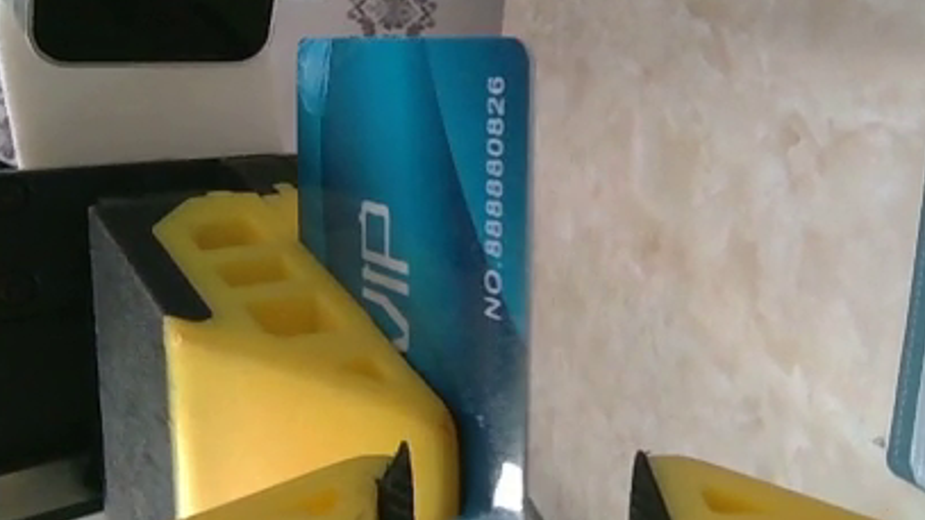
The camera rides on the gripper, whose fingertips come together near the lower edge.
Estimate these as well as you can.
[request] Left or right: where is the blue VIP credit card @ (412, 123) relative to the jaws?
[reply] left
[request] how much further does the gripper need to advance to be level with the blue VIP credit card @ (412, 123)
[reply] It's 29 millimetres.
